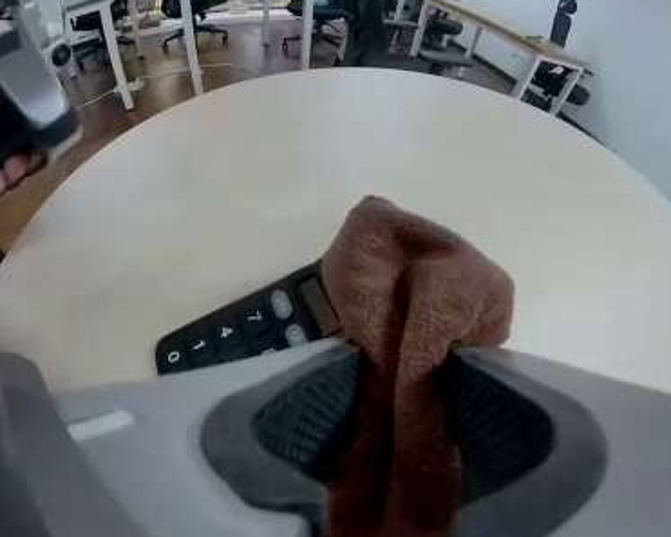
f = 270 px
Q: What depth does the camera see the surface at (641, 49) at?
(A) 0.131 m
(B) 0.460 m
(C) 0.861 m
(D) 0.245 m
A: (C)
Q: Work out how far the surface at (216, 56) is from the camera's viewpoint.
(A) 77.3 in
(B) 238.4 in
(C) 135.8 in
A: (A)
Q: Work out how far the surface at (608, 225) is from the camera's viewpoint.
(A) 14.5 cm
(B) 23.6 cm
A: (B)
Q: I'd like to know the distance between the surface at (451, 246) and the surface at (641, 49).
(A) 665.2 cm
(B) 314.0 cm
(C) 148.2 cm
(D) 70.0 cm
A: (B)
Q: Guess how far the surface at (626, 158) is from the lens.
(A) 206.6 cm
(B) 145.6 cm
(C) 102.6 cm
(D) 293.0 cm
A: (B)
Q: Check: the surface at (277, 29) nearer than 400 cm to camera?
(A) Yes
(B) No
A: (A)
